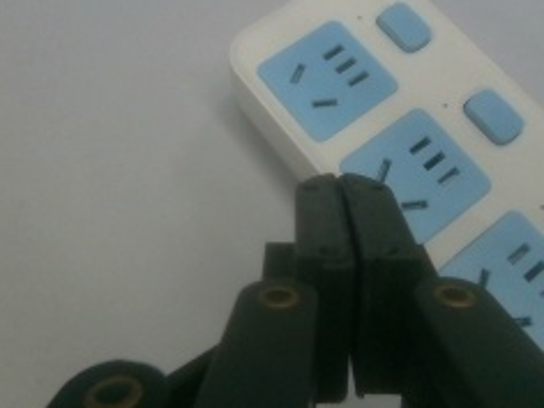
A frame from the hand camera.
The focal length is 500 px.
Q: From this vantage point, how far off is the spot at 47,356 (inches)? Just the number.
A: 6.5
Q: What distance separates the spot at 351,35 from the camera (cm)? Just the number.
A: 16.5
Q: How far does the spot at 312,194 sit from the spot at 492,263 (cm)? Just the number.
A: 6.9
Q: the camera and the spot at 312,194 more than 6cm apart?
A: Yep
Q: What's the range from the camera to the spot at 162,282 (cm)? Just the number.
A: 17.0
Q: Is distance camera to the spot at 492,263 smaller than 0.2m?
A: Yep
